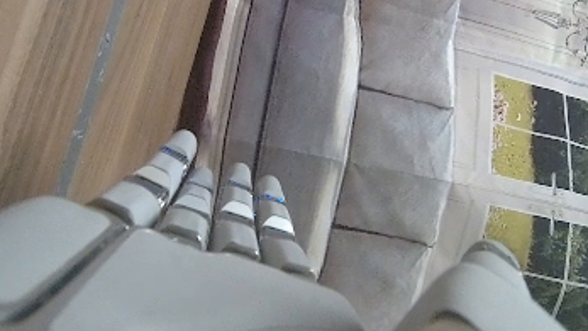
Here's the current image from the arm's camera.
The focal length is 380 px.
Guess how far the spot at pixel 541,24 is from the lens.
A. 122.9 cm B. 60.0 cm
B.
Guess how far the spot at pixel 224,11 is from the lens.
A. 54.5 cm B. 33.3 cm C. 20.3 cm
A.
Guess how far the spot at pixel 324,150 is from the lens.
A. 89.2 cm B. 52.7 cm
B.
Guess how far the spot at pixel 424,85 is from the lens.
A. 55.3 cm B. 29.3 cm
A.
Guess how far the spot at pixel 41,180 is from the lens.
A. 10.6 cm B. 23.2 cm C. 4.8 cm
B.
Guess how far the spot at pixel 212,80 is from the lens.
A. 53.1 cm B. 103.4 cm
A.
